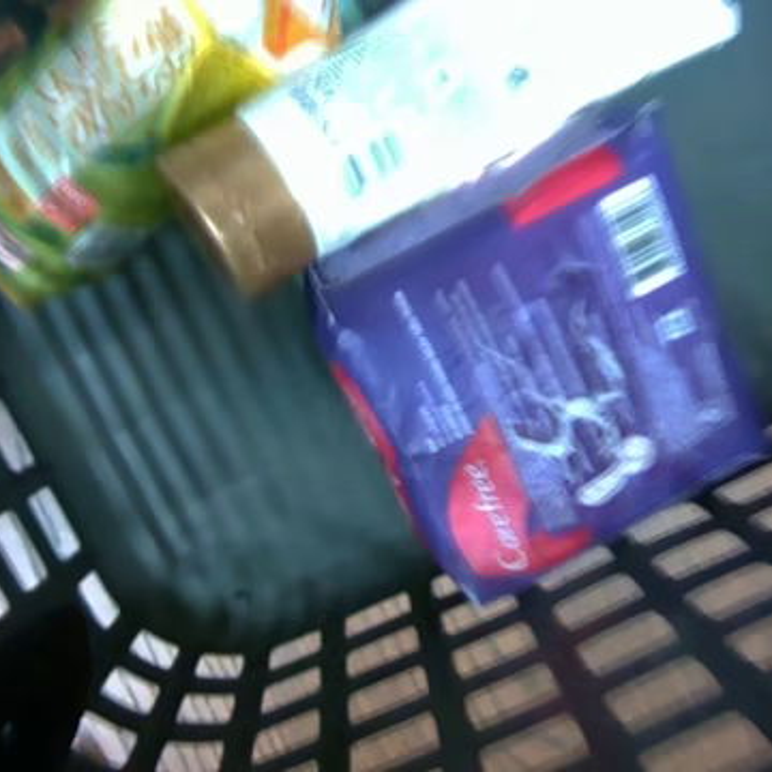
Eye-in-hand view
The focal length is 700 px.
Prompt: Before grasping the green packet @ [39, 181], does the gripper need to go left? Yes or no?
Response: yes

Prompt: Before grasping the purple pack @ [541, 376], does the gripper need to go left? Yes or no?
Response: no

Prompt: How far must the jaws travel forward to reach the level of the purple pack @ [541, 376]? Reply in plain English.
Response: In the pointing direction, the distance still to close between the jaws and the purple pack @ [541, 376] is 12.2 cm.

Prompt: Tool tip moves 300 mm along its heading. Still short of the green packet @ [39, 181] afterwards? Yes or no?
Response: no

